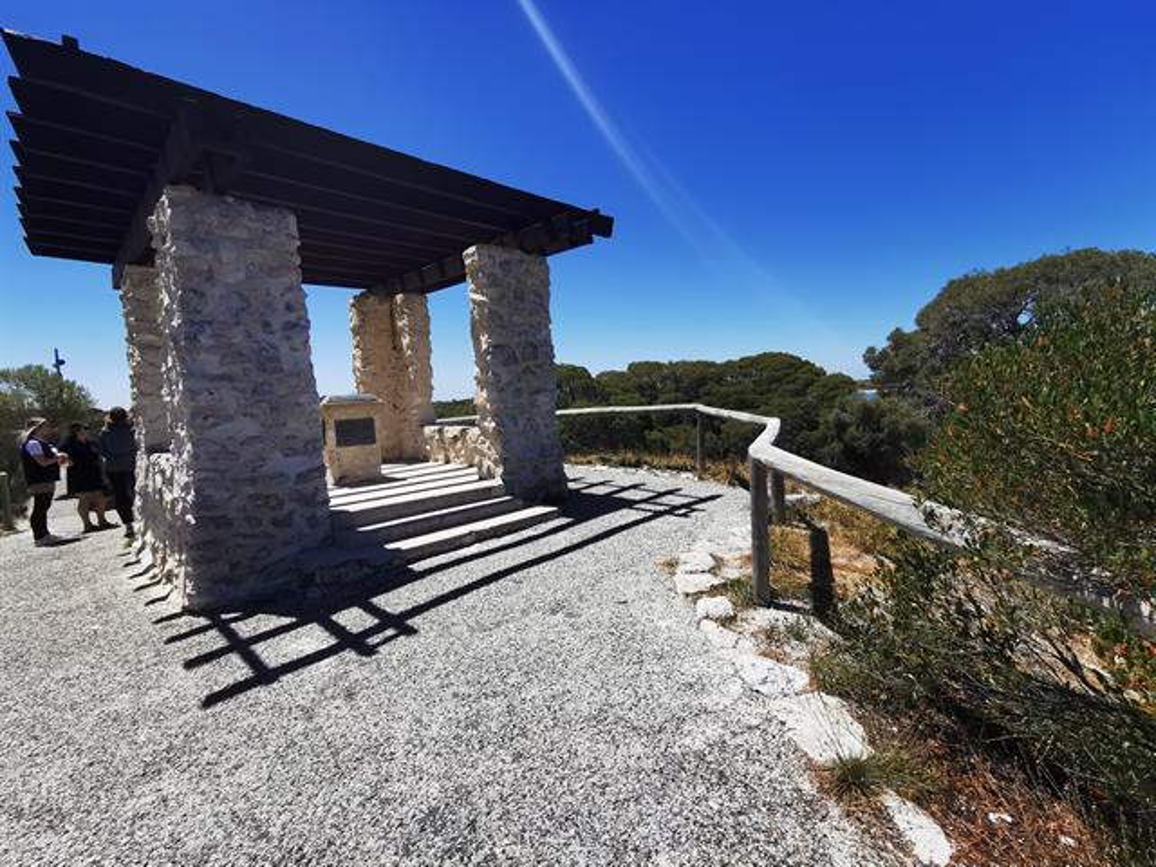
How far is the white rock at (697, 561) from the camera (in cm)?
401.2
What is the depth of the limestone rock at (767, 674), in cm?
248.8
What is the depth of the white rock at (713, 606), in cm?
321.9
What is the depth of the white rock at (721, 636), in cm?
293.8
